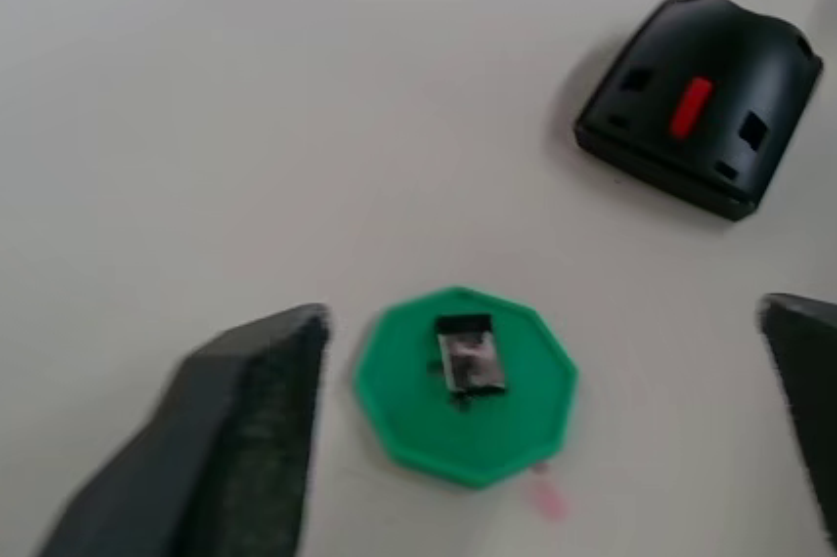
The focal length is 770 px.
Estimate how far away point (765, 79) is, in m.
0.22
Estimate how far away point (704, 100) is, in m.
0.22
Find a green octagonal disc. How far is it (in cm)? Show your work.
Pixel: (476, 444)
Edges: (365, 355), (567, 417)
Apparent span = sqrt((567 - 365)**2 + (417 - 355)**2) = 211 px
Real span ~ 4.6 cm
Distance = focal length * real span / apparent span = 770 * 4.6 / 211 = 16.8 cm
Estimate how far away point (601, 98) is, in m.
0.23
